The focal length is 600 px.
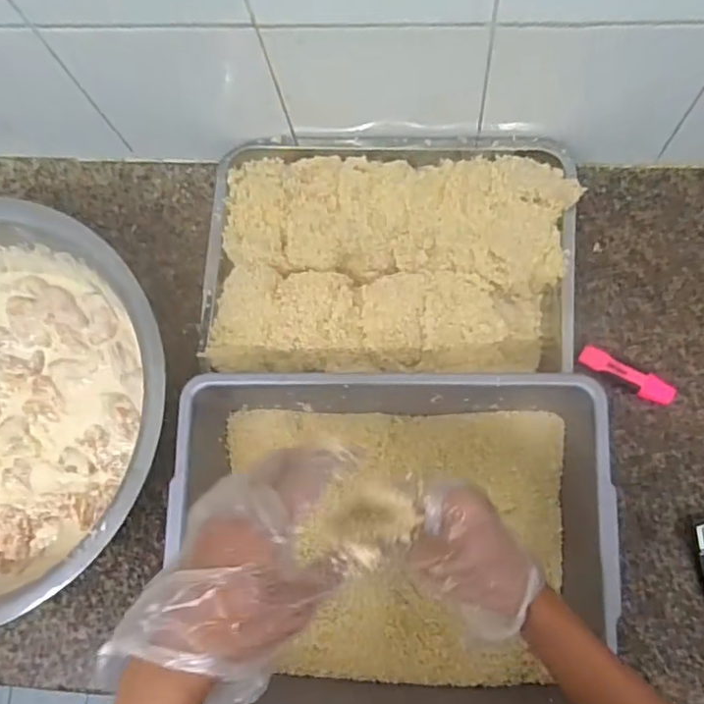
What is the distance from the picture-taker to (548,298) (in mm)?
655

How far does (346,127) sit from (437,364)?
11.50 inches

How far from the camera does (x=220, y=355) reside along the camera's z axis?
25.22 inches

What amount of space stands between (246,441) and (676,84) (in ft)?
1.844

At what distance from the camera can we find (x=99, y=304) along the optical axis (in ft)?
2.247

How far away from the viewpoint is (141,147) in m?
0.765

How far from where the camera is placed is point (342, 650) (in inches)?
21.95

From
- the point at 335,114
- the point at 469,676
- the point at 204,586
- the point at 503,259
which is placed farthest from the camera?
the point at 335,114

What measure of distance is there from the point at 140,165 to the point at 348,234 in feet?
0.925

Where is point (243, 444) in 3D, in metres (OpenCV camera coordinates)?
(-0.109, 0.096, 0.612)

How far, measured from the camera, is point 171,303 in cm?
72.4

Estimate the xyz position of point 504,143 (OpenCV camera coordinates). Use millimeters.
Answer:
(164, -218, 670)

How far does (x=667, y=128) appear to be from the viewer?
656 mm

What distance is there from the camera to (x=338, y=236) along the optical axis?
67.3 cm

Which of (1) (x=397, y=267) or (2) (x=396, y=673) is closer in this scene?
(2) (x=396, y=673)

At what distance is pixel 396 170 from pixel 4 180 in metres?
0.482

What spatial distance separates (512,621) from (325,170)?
1.634 feet

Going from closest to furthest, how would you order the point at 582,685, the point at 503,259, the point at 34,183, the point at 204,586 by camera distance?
the point at 204,586
the point at 582,685
the point at 503,259
the point at 34,183

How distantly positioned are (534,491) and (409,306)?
22.7 cm

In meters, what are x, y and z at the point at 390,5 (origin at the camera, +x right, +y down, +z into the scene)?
(0.042, -0.352, 0.673)

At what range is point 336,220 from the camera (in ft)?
2.217

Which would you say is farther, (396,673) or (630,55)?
(630,55)

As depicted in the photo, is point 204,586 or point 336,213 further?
point 336,213
